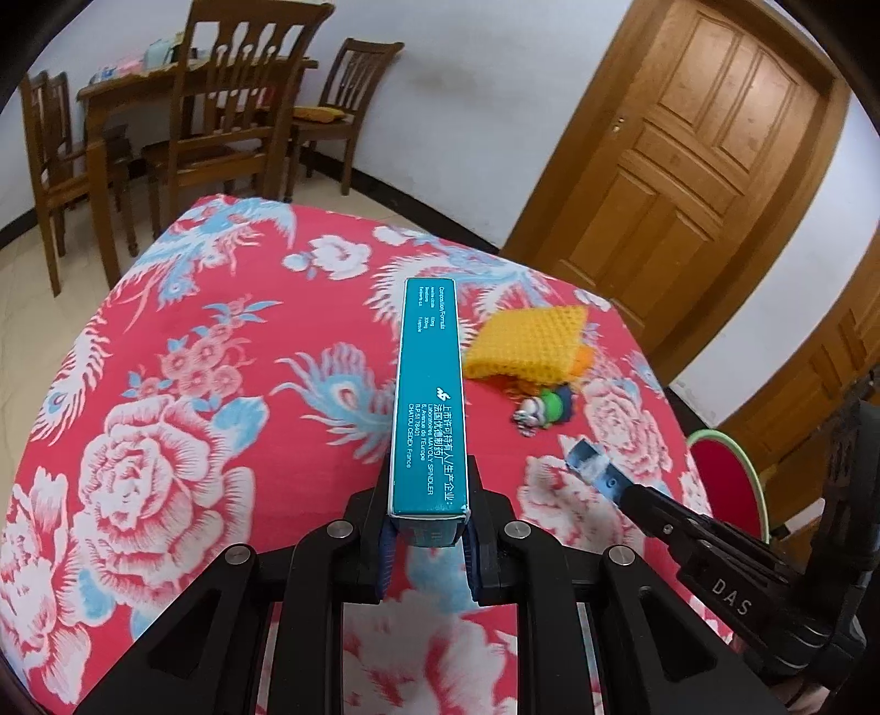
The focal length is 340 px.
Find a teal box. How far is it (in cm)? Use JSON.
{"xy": [429, 510], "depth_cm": 7.7}
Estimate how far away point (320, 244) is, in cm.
29.1
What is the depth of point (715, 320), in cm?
100.3
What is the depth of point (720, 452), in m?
0.386
